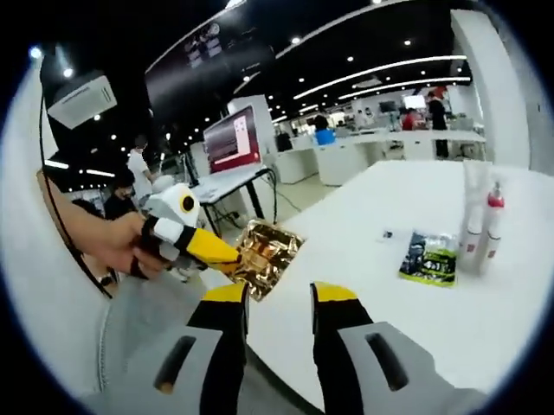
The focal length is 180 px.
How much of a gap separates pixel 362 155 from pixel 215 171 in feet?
8.659

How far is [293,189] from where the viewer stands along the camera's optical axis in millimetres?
3566

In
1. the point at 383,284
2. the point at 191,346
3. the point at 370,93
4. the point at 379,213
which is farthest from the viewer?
the point at 370,93

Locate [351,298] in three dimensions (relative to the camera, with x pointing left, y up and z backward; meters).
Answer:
(-0.038, -0.050, -0.082)

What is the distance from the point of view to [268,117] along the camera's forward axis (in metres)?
4.694

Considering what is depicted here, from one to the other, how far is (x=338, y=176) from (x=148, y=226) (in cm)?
308.4

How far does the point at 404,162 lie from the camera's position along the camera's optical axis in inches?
35.04

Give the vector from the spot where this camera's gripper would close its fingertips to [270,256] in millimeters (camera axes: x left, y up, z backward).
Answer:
(18, 13, -17)

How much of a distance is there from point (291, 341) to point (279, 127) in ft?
18.699

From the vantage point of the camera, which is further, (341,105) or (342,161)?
(341,105)

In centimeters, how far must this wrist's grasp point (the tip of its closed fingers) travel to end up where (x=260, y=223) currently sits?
6.1

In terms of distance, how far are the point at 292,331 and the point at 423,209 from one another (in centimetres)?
48.0

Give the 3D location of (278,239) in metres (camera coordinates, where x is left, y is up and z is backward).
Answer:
(0.000, -0.029, -0.150)

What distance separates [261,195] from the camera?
220.6 centimetres

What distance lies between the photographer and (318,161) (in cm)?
312.2

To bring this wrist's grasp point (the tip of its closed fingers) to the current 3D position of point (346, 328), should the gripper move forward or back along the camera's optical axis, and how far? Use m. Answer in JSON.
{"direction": "back", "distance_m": 0.068}

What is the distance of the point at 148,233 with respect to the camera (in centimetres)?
17.4

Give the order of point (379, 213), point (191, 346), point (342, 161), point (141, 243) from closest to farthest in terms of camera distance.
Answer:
point (191, 346) → point (141, 243) → point (379, 213) → point (342, 161)

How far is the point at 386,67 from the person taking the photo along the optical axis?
322.1 centimetres

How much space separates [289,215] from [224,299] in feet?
7.921

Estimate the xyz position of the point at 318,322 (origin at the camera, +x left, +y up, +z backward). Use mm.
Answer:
(-18, -53, -67)

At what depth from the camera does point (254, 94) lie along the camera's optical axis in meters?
4.637

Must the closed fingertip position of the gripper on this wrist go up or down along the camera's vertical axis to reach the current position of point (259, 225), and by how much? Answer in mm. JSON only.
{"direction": "up", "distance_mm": 36}

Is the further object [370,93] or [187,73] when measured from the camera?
[370,93]

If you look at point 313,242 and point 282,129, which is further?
point 282,129

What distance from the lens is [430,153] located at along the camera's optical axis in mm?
1599

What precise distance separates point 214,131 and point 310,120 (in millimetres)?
5180
